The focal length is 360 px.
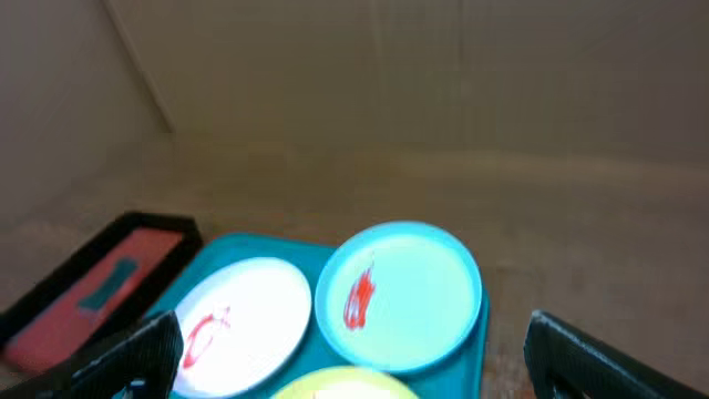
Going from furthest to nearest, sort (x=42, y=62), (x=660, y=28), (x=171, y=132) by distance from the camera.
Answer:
(x=171, y=132)
(x=42, y=62)
(x=660, y=28)

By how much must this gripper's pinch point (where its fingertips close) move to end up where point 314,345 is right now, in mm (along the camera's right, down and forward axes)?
(-41, 128, 301)

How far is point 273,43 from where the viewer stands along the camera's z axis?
0.698 m

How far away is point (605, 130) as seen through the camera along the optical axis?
1.713 feet

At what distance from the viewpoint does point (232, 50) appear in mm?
755

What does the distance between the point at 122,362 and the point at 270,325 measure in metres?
0.376

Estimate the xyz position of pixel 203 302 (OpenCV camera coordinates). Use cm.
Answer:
(-19.4, 13.6, 47.0)

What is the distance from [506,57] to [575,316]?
0.366 meters

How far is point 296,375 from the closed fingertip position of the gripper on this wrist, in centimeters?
32.1

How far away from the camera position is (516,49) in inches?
20.18

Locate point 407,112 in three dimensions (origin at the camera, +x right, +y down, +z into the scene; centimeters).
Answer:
(10.2, -15.6, 65.5)

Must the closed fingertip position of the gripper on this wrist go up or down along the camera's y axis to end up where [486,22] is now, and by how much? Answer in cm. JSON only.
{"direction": "up", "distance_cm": 28.5}

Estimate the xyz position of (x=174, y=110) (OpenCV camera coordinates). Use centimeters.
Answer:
(-48.4, -24.0, 97.9)

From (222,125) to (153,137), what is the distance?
26.7 cm

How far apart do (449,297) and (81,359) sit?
37.5 centimetres

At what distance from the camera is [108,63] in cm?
90.4

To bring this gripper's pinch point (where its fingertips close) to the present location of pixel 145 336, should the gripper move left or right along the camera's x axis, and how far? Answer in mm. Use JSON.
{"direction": "left", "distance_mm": 45}

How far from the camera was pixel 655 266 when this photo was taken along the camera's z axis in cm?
38.4

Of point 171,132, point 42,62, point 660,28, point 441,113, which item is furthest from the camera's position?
point 171,132

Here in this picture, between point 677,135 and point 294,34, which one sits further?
point 294,34

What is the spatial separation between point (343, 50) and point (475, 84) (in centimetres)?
23.6

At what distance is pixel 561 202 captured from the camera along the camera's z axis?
0.488 m

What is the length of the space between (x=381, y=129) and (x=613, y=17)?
0.383m

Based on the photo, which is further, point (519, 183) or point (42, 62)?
point (42, 62)

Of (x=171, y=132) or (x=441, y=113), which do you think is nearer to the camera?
(x=441, y=113)

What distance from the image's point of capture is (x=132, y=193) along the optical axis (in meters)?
0.789

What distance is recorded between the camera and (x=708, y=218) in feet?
1.365
